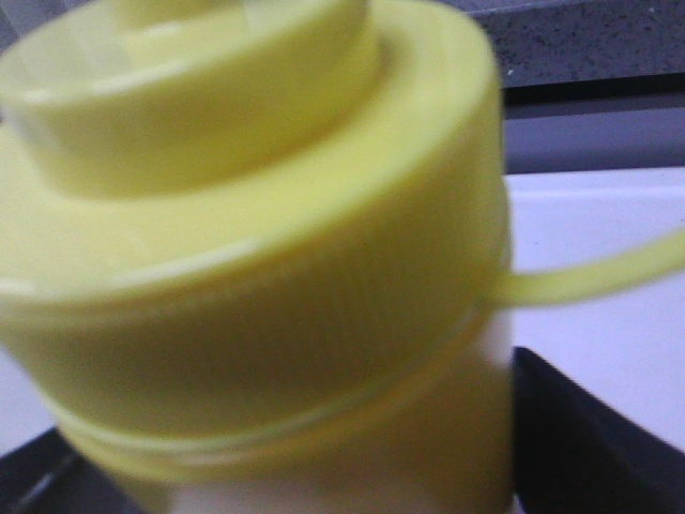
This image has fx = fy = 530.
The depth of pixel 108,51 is 2.4 inches.
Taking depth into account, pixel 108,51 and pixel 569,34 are 9.5 inches apart.
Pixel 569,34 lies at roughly 9.7 inches from the camera.
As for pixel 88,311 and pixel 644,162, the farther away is pixel 644,162.
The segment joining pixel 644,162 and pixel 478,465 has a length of 11.0 inches.
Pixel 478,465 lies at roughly 3.1 inches from the camera.
